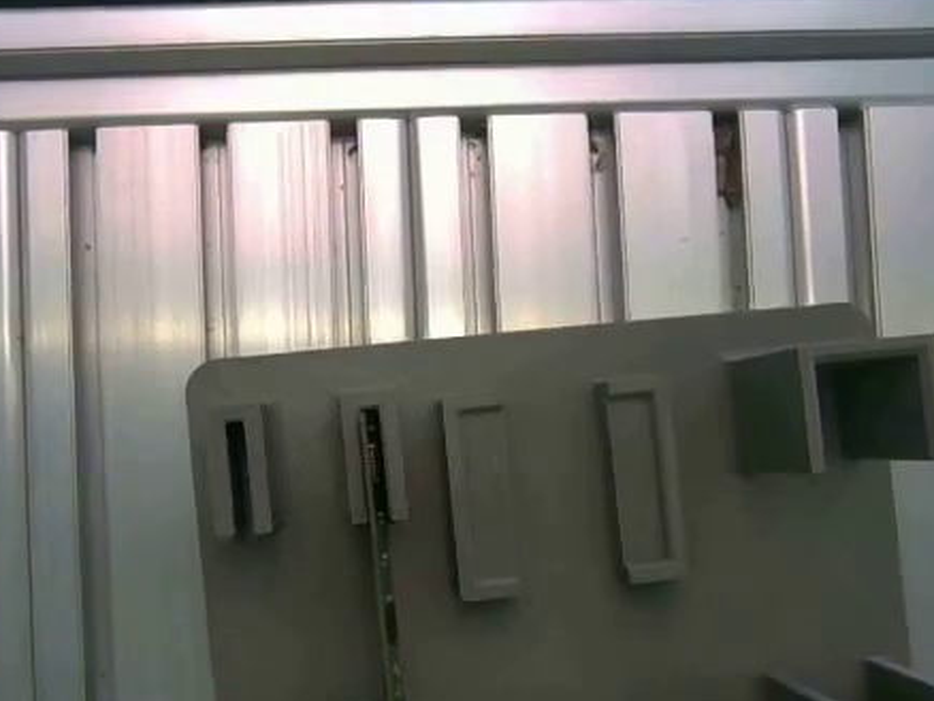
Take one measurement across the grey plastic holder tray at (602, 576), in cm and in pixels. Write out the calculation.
Actual size ≈ 20.5 cm
Opposite edges: (212, 649), (898, 587)
Apparent size = √((898 − 212)² + (649 − 587)²) = 689 px
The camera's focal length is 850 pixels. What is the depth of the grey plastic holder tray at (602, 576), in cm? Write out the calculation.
Depth = focal length × actual size ÷ apparent size = 850 × 20.5 ÷ 689 = 25.3 cm
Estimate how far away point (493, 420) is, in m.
0.24
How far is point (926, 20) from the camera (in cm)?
26.3
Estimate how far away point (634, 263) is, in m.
0.26
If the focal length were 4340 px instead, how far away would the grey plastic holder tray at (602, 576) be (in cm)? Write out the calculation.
Depth = focal length × actual size ÷ apparent size = 4340 × 20.5 ÷ 689 = 129.1 cm
